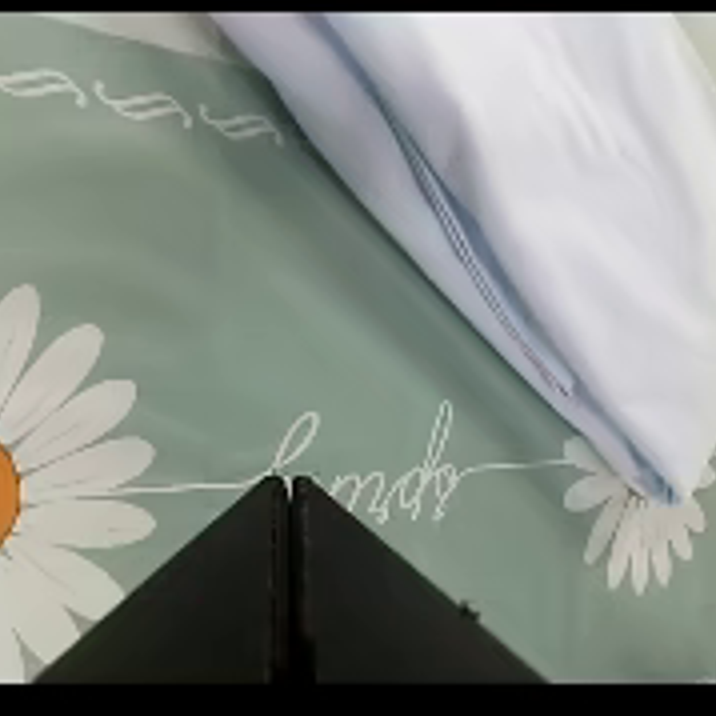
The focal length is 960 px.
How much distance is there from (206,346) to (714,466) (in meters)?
0.30

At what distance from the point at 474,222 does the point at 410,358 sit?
0.06 m

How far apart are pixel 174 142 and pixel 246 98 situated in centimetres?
3.2

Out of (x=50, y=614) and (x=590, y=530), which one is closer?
(x=50, y=614)

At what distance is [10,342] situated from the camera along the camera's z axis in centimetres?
25.4

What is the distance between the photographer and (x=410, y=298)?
351mm

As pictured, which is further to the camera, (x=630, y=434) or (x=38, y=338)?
(x=630, y=434)

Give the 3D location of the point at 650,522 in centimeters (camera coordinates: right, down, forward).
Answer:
(13.3, 7.5, 44.6)

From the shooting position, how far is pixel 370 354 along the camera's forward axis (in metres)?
0.34

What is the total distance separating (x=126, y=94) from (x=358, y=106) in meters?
0.09

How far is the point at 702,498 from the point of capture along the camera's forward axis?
0.48m

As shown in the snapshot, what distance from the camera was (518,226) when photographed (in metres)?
0.37

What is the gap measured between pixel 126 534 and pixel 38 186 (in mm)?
102

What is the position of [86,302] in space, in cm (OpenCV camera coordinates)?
(-7.7, -1.6, 26.9)

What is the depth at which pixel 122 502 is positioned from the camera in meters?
0.27

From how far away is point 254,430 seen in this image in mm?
305

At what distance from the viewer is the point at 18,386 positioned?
0.26m

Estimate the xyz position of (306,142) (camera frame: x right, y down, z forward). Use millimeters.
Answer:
(-17, -73, 322)

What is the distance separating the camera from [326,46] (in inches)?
12.91

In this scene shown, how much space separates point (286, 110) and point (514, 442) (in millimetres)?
159
